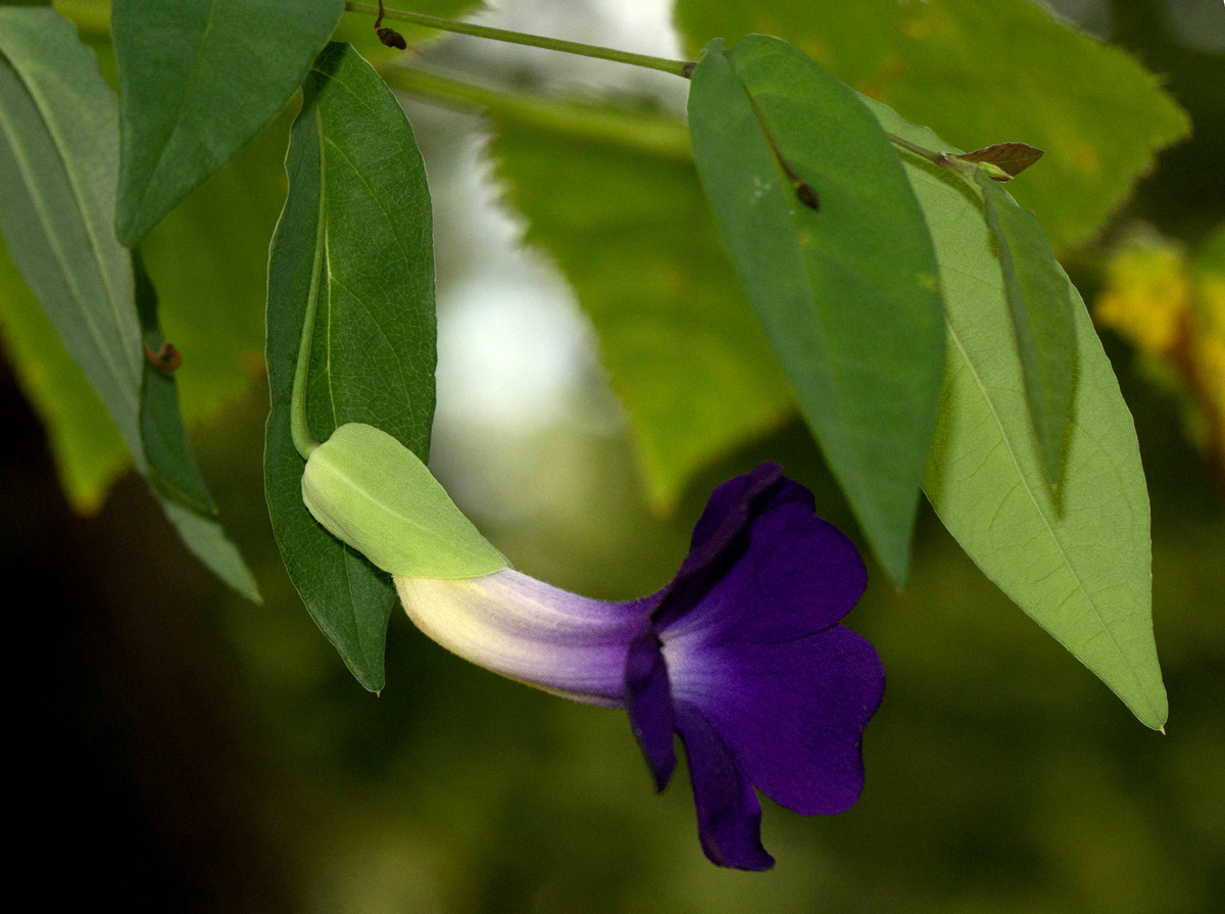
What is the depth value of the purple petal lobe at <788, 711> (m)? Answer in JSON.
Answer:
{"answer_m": 0.164}
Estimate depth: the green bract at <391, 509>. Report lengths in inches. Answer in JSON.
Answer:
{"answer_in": 6.3}
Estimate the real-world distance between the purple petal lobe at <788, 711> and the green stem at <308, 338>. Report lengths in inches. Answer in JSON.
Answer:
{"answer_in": 2.5}
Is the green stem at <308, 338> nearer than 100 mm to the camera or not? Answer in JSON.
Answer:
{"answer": false}
